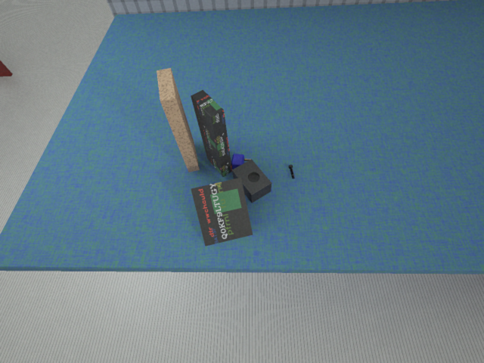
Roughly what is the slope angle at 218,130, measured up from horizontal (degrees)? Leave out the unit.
90
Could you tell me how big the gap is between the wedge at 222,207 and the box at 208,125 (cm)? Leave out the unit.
6
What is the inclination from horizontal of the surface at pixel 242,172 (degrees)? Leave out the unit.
0
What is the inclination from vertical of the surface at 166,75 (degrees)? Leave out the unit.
90
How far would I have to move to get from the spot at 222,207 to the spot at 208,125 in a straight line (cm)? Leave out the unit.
15
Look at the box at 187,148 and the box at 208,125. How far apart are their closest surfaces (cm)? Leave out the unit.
2
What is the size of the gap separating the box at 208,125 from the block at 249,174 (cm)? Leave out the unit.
2
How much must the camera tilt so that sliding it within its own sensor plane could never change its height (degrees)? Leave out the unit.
32
